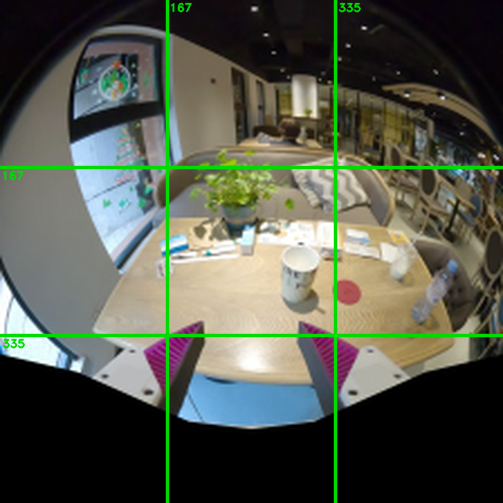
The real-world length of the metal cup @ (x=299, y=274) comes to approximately 147 mm.
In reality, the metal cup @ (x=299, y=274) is 78 mm wide.
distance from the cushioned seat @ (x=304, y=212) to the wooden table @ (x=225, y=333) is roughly 1059 mm
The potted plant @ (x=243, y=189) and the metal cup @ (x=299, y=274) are 358 mm apart.
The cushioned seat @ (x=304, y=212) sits 1298 mm from the camera.
